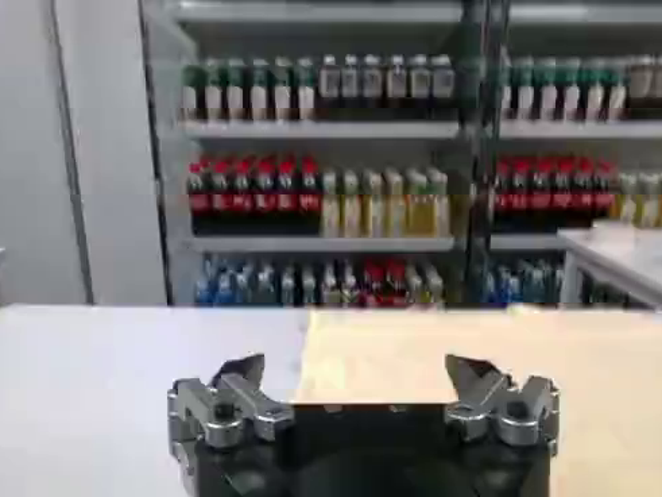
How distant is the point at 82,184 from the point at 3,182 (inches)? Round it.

Approximately 15 in.

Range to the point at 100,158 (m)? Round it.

It's about 1.98 m away.

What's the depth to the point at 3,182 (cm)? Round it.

201 cm.

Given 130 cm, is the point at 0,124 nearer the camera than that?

no

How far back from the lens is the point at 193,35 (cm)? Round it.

That's 152 cm.

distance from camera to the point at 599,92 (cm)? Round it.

Looks like 140 cm.

